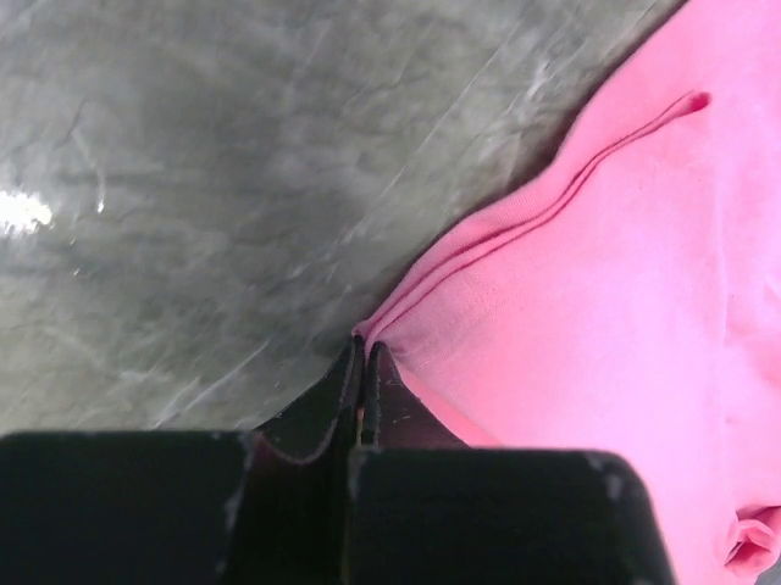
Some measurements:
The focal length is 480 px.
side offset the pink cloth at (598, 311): right by 8.5 cm
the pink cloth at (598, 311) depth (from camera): 17.9 cm
